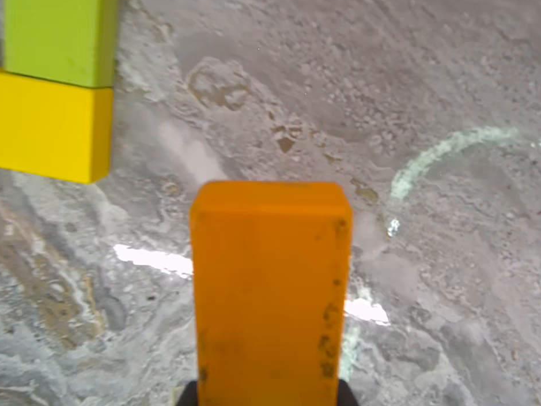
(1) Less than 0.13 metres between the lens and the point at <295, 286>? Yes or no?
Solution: Yes
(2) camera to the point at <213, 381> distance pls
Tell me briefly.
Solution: Its depth is about 0.078 metres.
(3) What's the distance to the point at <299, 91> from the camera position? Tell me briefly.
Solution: The depth is 0.132 metres.
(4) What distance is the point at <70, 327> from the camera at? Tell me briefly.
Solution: Estimated at 0.163 metres.
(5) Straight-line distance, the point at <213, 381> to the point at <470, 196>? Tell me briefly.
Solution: Around 0.108 metres.
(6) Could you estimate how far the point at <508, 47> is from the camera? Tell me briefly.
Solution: It's 0.125 metres away.
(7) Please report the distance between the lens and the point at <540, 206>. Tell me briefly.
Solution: 0.139 metres.
